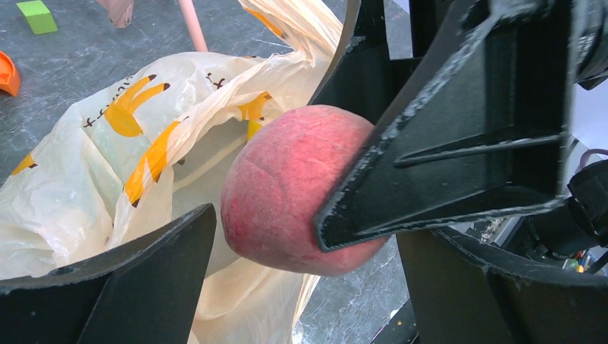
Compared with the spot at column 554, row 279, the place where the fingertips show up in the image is higher.
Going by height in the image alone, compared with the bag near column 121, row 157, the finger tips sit lower.
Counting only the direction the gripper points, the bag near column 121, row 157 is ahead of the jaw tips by 8 centimeters.
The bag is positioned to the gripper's left.
